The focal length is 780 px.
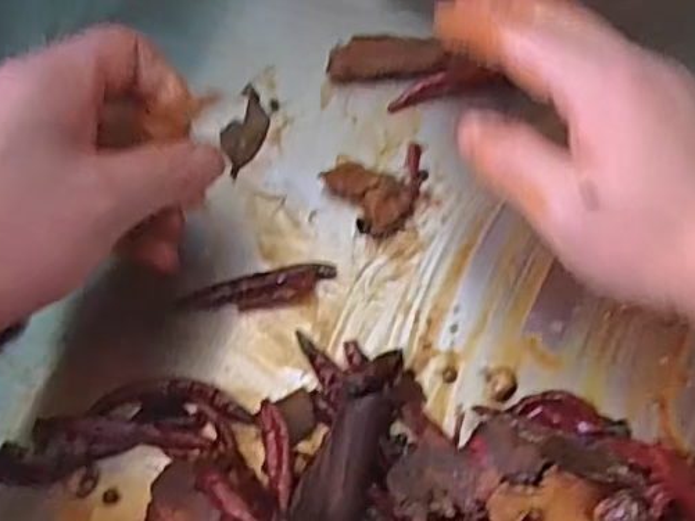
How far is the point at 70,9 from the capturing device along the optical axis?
36.4 cm

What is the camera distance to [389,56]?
1.121 ft

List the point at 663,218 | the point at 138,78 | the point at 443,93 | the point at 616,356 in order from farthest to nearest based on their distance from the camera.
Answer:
the point at 443,93 → the point at 616,356 → the point at 138,78 → the point at 663,218

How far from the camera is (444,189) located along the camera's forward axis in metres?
0.33

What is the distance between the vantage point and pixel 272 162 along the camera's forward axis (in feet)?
1.10

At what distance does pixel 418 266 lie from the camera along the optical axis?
31.5 centimetres

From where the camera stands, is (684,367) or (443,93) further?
(443,93)

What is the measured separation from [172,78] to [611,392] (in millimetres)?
198

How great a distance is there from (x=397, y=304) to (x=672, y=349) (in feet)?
0.35

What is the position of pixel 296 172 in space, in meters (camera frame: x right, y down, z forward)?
(-0.022, -0.037, 0.331)

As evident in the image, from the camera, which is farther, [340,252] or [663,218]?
[340,252]

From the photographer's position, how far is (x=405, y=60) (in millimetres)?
342

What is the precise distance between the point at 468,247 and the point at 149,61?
0.14 m

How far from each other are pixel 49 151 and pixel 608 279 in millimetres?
175

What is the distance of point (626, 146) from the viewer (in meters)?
0.23

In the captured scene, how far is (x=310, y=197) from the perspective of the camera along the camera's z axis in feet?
1.07

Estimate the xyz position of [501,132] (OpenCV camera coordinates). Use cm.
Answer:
(5.4, -4.5, 27.2)

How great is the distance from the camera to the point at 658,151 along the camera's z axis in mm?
229

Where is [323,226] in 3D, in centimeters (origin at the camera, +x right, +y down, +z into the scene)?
(-1.0, -1.4, 32.2)

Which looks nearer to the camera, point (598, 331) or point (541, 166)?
point (541, 166)

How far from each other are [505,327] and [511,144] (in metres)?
0.08

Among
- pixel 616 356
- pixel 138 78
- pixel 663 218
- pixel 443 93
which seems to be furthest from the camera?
pixel 443 93
